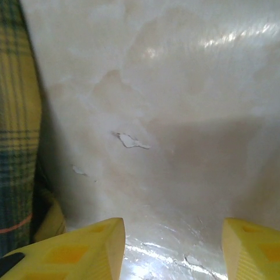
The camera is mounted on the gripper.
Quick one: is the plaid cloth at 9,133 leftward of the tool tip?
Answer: Yes
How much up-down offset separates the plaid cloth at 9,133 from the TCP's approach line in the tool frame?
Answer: Target offset 3.0cm up.
